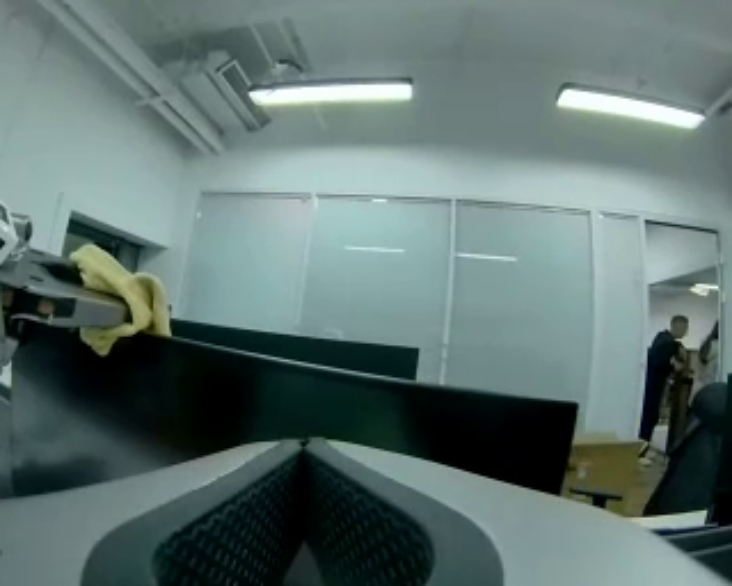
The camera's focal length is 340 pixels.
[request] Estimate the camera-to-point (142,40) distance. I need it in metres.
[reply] 2.22
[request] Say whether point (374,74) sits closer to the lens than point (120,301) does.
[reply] no
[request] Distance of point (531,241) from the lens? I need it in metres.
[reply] 2.72
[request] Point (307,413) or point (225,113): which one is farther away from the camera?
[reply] point (225,113)
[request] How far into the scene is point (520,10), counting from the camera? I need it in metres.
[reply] 2.09
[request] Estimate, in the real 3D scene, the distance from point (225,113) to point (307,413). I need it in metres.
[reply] 3.33
